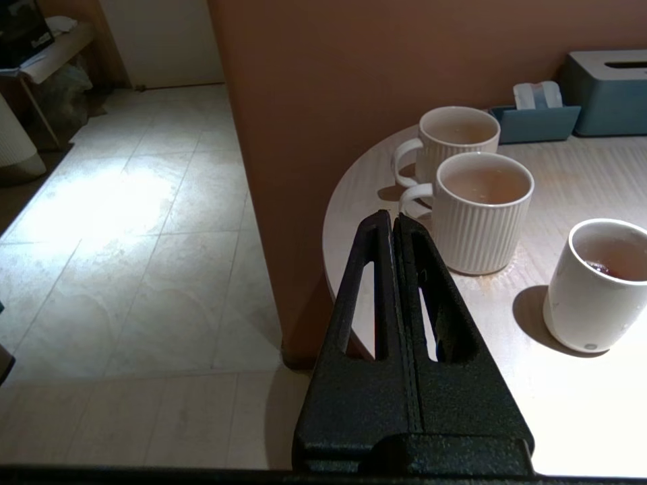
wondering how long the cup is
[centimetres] 11.9
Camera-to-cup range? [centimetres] 32.6
